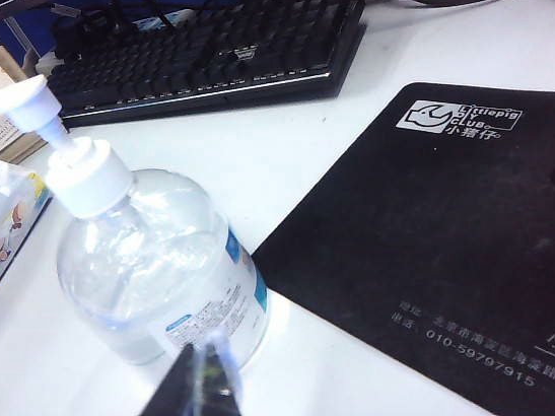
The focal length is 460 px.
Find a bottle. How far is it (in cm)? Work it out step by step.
Position in the image: (156, 273)
Edges: (25, 80), (201, 339)
Apparent size = sqrt((201 - 25)^2 + (339 - 80)^2) = 313 px
True size: about 13.2 cm
Depth = focal length * true size / apparent size = 460 * 13.2 / 313 = 19.4 cm
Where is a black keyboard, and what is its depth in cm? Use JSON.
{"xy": [278, 46], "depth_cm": 40.9}
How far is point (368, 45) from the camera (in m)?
0.445
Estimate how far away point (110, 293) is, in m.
0.195
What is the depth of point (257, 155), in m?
0.374
